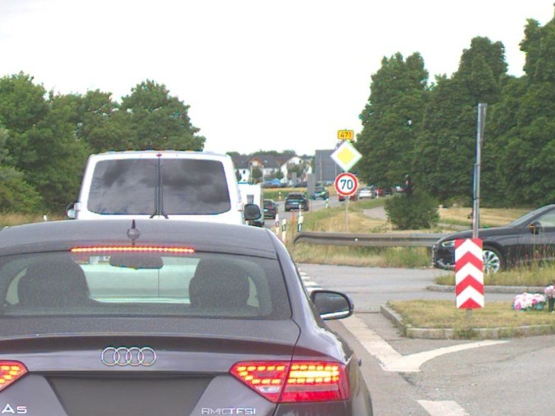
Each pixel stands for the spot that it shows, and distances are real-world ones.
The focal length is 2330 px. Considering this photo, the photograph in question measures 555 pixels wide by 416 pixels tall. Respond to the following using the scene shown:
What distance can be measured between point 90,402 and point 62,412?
25 centimetres

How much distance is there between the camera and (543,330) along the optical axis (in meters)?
24.9

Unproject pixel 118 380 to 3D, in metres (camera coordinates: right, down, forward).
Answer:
(-0.53, 0.57, 7.79)

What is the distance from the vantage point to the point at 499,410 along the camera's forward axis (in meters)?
16.5

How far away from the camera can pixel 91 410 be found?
7.83 metres

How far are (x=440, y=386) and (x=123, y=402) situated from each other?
10651 millimetres

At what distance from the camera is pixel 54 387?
7.86 m

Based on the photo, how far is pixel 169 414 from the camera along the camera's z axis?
7.92 meters

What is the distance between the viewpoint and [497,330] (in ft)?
81.0

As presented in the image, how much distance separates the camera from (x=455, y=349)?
22355 mm

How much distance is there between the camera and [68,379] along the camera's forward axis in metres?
7.82

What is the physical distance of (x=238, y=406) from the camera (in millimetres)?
7856

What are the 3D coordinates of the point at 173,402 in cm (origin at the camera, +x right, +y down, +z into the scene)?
(-35, 65, 785)

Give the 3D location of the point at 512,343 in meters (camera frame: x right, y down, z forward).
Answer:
(2.37, 1.36, 23.62)
